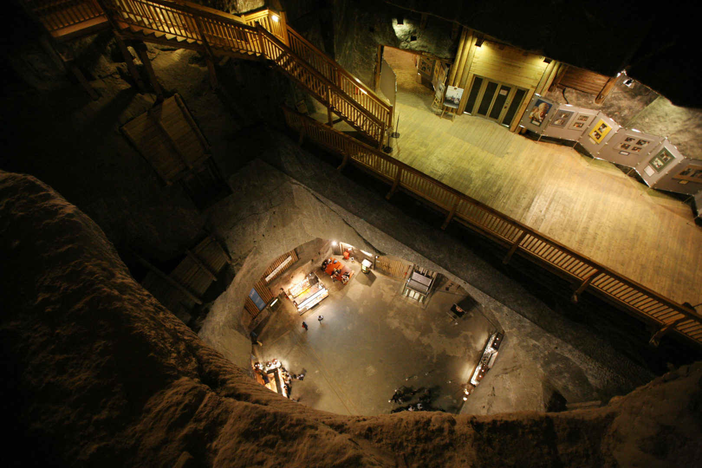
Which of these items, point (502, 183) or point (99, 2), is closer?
point (99, 2)

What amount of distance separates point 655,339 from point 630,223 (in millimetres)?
4174

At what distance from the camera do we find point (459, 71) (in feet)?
40.4

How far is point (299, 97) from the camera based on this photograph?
42.4ft

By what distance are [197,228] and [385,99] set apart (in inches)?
404

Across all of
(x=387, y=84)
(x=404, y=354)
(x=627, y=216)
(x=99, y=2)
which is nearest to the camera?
(x=99, y=2)

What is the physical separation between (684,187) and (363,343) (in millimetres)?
13971

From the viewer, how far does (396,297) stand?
17125 millimetres

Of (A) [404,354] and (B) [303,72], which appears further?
(A) [404,354]

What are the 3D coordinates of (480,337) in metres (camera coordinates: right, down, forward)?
(6.82, 5.45, 15.30)

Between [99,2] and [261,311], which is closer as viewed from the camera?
[99,2]

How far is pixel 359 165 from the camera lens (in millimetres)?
10430

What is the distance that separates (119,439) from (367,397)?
12932mm

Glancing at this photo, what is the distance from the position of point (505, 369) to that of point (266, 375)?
423 inches

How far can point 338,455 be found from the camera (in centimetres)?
327

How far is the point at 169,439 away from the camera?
3074 millimetres

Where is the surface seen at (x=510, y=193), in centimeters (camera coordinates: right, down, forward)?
(555, -140, 1011)

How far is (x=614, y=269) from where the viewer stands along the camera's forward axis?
27.7 ft

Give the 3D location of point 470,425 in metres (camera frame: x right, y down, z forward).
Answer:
(1.88, 3.01, 4.57)

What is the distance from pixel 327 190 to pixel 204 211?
4.72 meters

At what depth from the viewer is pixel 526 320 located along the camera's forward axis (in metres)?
7.84

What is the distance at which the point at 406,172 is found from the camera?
930 centimetres

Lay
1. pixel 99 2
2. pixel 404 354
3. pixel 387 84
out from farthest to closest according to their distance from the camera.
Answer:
pixel 404 354, pixel 387 84, pixel 99 2
